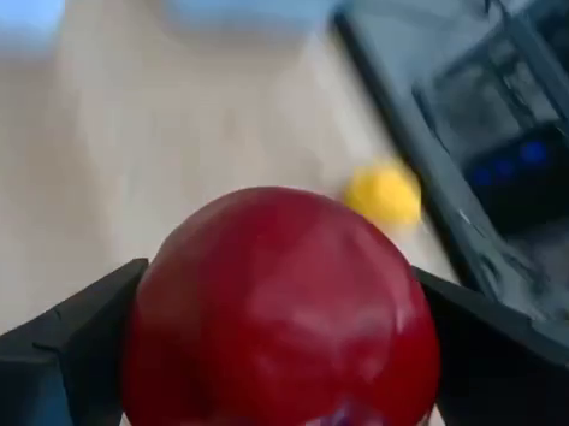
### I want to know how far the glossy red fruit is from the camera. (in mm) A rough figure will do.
63

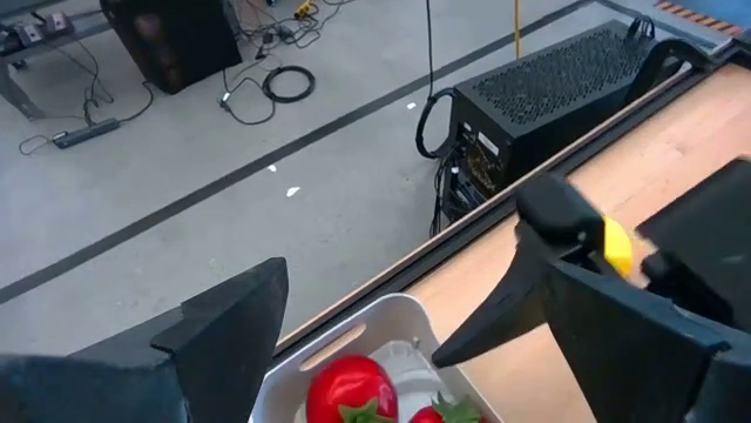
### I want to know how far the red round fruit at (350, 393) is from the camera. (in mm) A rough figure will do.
262

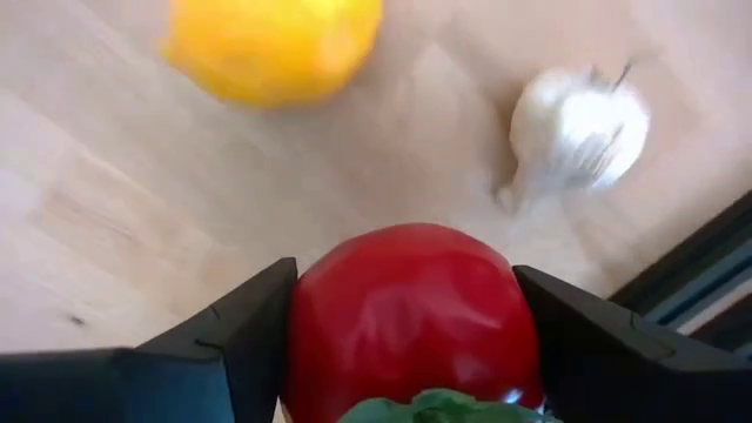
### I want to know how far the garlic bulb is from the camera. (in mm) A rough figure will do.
121

